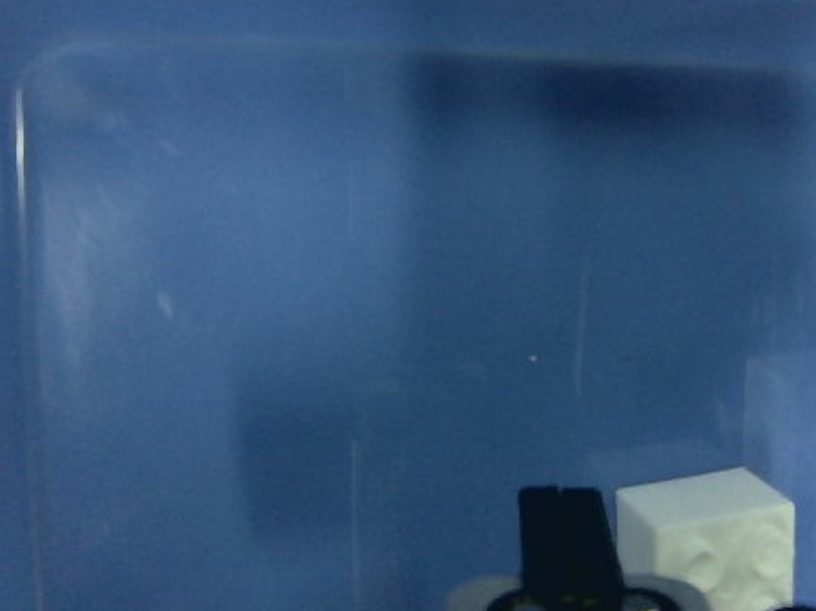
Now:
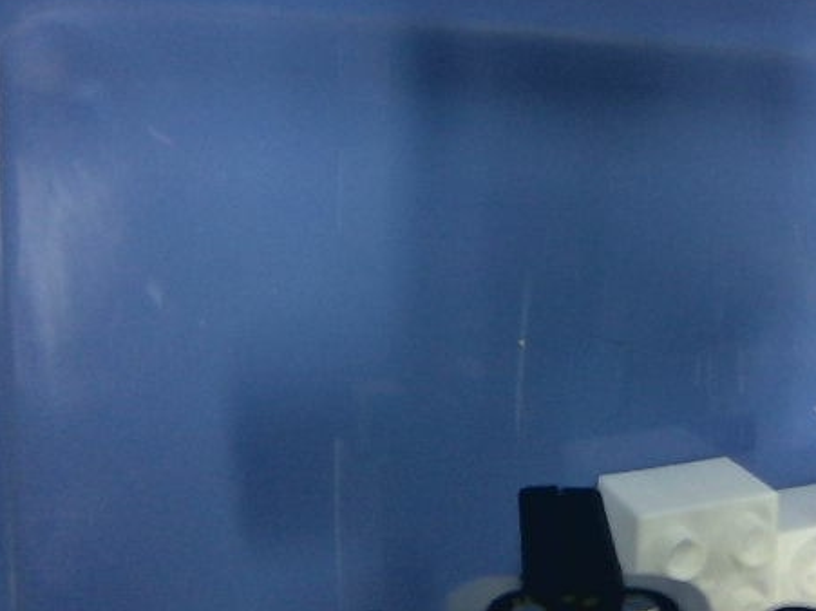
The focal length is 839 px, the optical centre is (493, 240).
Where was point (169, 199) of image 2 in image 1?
[185, 220]
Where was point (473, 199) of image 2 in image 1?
[478, 217]
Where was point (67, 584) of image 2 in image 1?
[90, 588]
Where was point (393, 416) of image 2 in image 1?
[402, 427]
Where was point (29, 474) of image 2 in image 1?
[54, 483]
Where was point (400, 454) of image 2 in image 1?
[409, 464]
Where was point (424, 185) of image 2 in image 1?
[430, 204]
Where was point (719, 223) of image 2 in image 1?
[721, 238]
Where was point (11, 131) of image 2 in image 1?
[36, 157]
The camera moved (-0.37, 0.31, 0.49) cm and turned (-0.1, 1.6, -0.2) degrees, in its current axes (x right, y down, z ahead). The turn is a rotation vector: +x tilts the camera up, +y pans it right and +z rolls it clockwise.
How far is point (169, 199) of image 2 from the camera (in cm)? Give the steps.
In image 1: (185, 220)
Lens distortion: small
Without the rotation = (185, 220) rotated by (0.1, -1.6, 0.2) degrees = (158, 217)
Disparity in y = 217 - 199 = 18 px
Pixels from centre = 217 - 240 = -23 px
Depth = (focal length * move down - pixels from centre * move ahead) / disparity = (839 * 0.31 - (-23) * 0.49) / 18 = (260.09 - (-11.27)) / 18 = 271.36 / 18 = 15.1 cm
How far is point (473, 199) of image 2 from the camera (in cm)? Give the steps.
In image 1: (478, 217)
Lens distortion: small
Without the rotation = (478, 217) rotated by (0.1, -1.6, 0.2) degrees = (455, 215)
Disparity in x = 455 - 473 = -18 px
Pixels from centre = 455 - 493 = -38 px
Depth = (focal length * move right - pixels from centre * move ahead) / disparity = (839 * (-0.37) - (-38) * 0.49) / (-18) = (-310.43 - (-18.62)) / (-18) = -291.81 / (-18) = 16.2 cm
